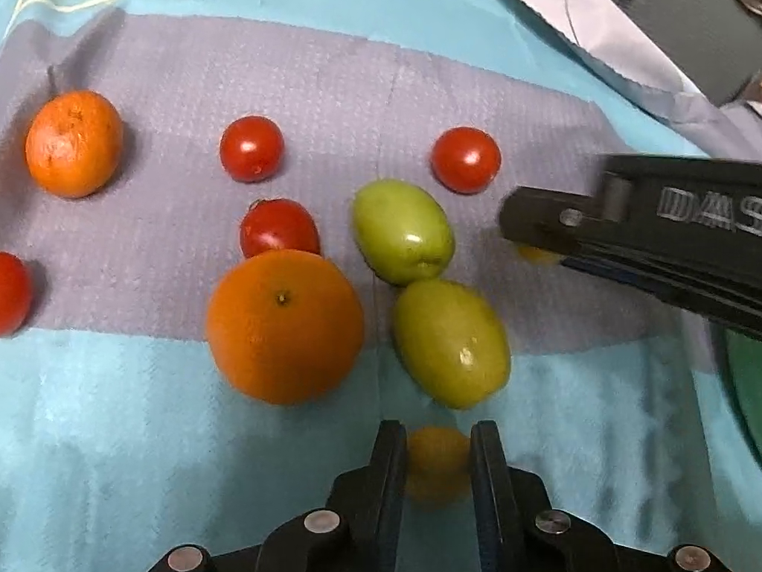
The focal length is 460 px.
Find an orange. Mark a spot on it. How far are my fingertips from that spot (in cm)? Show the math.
Where the fingertips would meet: at (443, 436), depth ~ 13.1 cm
Orange: at (283, 319), depth ~ 11.3 cm
Ahead = object depth - fingertip depth = 11.3 - 13.1 = -1.8 cm
Right of the fingertips ~ -4.1 cm
Down from the fingertips ~ -3.4 cm
Straight-line distance = sqrt(ahead**2 + right**2 + down**2) = sqrt((-1.8)**2 + (-4.1)**2 + (-3.4)**2) = 5.6 cm
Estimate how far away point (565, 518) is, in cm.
8.0
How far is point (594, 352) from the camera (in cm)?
17.9
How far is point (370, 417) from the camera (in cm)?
14.6
